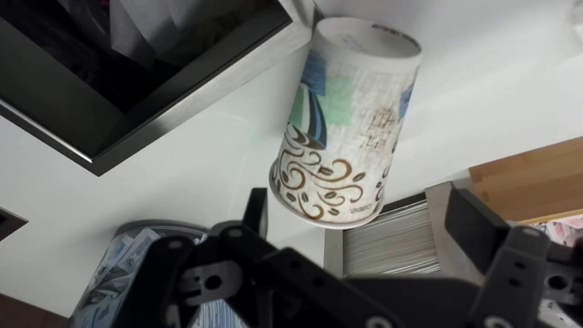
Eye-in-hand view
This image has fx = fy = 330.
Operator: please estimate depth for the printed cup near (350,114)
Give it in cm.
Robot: 17.4 cm or so.
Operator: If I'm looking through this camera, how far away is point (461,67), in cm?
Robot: Estimated at 22.3 cm.
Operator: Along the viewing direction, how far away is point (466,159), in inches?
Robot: It's about 11.1 in away.
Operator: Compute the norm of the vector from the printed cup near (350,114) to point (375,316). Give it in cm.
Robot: Estimated: 11.9 cm.
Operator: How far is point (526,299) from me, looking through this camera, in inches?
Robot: Depth: 3.1 in.
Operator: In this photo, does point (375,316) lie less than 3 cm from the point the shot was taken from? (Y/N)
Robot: N
